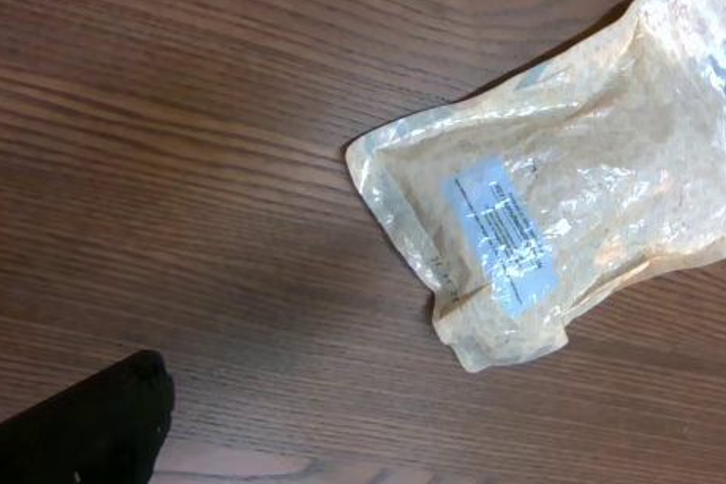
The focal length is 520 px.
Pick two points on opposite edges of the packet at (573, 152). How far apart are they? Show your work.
True size ≈ 13.2 cm
Opposite edges: (531, 68), (638, 280)
Size in pixels = √((638 − 531)² + (280 − 68)²) = 237 px
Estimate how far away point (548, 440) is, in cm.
30.0
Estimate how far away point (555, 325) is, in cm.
26.8
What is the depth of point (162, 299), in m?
0.250
